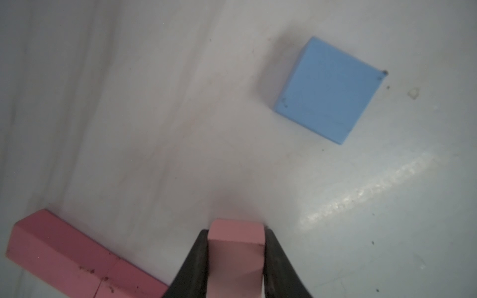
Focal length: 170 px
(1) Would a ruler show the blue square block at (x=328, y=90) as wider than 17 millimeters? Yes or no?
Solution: Yes.
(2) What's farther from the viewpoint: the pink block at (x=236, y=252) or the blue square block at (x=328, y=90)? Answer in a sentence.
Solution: Of the pink block at (x=236, y=252) and the blue square block at (x=328, y=90), the more distant from the viewpoint is the pink block.
